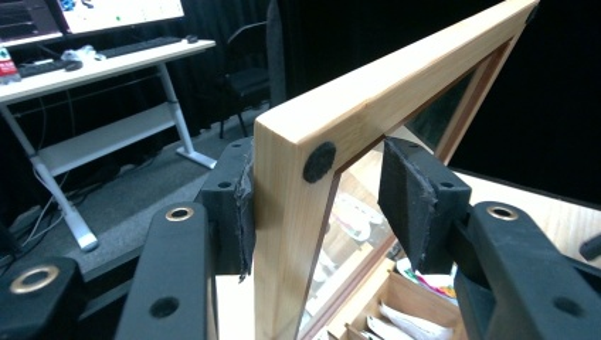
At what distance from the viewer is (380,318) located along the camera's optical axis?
0.964ft

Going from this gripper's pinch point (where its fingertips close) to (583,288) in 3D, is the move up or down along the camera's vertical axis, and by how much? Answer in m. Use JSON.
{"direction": "down", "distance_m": 0.018}

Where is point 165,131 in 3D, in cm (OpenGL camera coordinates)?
(-95.6, 27.8, -216.7)

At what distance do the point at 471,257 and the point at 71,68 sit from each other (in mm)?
1646

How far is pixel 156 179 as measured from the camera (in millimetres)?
1866

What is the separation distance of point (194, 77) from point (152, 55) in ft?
2.62

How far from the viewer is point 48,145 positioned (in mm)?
1579

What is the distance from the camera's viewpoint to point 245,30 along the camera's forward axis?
5.902 feet

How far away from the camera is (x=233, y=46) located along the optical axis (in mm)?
1804

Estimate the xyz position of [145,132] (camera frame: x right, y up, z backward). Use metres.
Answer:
(-0.927, 0.227, -1.831)

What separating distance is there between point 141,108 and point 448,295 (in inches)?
79.80

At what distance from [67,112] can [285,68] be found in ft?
3.87

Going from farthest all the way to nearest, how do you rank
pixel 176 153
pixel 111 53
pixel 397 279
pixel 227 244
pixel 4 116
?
pixel 176 153, pixel 111 53, pixel 4 116, pixel 397 279, pixel 227 244

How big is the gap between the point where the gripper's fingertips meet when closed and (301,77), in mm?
1338

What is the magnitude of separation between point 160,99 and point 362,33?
1.42 meters

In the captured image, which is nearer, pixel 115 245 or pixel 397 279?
pixel 397 279

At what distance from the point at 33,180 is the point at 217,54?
1399 mm

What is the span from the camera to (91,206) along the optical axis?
1693 mm

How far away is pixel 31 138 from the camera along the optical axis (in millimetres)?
1516

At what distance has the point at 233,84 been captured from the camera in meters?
1.89

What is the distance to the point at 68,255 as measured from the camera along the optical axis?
1379 mm

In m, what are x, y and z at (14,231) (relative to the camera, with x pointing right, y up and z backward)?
(-1.411, -0.303, -1.510)

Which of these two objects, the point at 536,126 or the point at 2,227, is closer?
the point at 536,126

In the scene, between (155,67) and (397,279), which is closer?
(397,279)

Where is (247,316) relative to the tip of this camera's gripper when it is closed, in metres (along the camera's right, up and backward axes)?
(-0.070, -0.164, -0.236)

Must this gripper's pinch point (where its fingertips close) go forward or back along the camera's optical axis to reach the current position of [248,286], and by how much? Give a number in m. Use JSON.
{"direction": "forward", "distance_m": 0.271}

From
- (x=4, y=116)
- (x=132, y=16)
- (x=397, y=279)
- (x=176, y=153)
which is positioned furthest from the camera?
(x=176, y=153)
